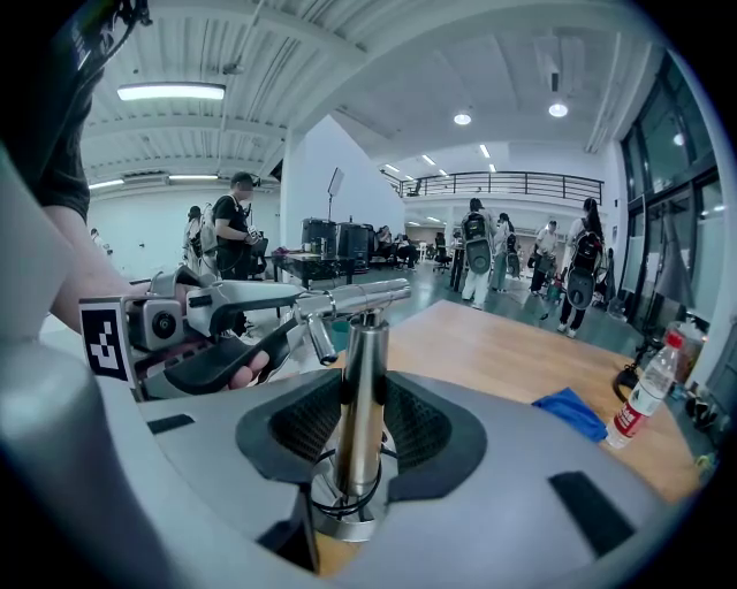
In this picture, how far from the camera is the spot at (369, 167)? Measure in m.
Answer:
3.934 m
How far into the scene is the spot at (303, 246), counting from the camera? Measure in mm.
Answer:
2244 mm
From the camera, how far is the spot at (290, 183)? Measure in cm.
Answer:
233.7 cm
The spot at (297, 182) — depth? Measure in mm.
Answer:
2443 mm
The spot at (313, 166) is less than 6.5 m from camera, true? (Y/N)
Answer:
Y
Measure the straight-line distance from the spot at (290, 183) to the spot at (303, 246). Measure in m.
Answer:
1.127 m
